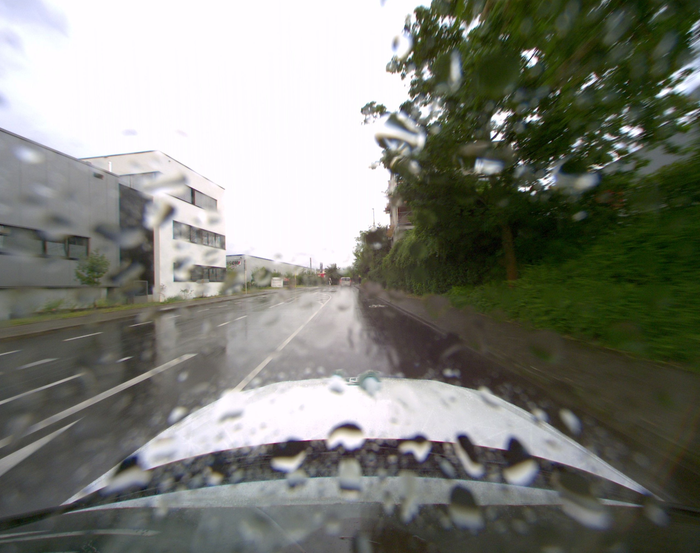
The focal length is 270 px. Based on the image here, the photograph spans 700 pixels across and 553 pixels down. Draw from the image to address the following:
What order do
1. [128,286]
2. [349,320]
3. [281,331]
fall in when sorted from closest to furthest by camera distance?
[281,331] < [349,320] < [128,286]

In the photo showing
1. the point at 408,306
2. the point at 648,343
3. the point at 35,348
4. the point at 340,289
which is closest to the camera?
the point at 648,343

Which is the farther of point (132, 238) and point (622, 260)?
point (132, 238)

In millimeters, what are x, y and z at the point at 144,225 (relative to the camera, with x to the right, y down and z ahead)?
(-16404, -4040, 21477)

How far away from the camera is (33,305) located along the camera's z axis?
38.8 ft

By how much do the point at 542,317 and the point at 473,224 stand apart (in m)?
3.88

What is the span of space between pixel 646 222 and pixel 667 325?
3006 mm

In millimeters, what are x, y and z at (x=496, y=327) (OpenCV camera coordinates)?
(3638, 1254, 6587)

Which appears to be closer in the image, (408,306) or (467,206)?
(467,206)

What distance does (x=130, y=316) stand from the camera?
1141 centimetres

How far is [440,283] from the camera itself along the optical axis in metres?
13.6

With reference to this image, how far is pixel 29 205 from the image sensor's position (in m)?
13.6

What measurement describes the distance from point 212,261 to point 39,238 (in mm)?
13022

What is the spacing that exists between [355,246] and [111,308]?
47493mm

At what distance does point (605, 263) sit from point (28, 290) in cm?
2305

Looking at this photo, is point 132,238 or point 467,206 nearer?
point 467,206

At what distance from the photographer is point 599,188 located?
22.5 feet

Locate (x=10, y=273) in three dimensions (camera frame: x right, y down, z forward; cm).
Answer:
(-1610, -12, 1283)

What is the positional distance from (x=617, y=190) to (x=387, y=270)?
67.2 feet

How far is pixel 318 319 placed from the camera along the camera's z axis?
978 cm

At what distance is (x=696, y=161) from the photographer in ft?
10.1

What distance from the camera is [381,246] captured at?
32.9 metres

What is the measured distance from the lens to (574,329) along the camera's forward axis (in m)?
5.30
